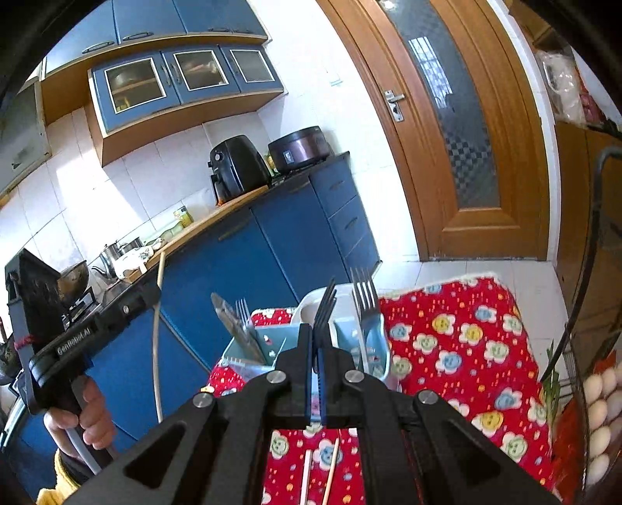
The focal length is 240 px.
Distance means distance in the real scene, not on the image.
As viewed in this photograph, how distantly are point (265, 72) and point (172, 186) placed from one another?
887mm

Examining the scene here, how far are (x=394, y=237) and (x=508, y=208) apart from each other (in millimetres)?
763

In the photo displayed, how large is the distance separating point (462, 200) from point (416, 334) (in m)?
1.087

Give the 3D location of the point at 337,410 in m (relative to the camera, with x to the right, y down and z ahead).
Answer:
(0.009, 0.047, 0.069)

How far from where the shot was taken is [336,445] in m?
0.234

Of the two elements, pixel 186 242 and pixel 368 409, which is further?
pixel 186 242

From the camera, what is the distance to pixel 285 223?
0.953m

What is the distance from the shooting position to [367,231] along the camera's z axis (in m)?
1.479

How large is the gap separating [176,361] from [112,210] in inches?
30.64

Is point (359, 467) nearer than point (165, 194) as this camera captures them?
Yes

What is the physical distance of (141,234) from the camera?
91.7 centimetres

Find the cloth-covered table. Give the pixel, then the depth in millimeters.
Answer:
[459, 342], 293 millimeters

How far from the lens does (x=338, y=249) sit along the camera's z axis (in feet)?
4.051

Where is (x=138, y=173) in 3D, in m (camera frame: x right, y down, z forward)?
(-0.853, -0.475, 0.877)

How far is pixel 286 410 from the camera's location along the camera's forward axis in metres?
0.070

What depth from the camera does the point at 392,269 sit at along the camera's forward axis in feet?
5.005

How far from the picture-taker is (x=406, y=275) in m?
1.406

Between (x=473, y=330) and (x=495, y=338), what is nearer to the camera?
(x=495, y=338)
